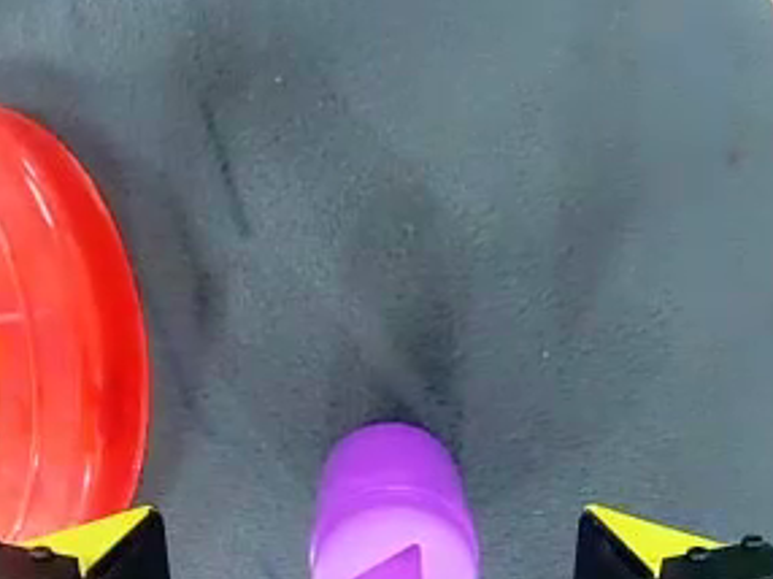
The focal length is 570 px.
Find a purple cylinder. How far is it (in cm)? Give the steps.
Location: (398, 539)
Edge pixels: (314, 534), (474, 534)
Apparent span = 474 - 314 = 160 px
Real span ≈ 2.8 cm
Distance = focal length * real span / apparent span = 570 * 2.8 / 160 = 10.0 cm
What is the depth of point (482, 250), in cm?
14.2
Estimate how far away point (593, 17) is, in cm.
14.0
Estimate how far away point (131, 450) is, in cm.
13.9
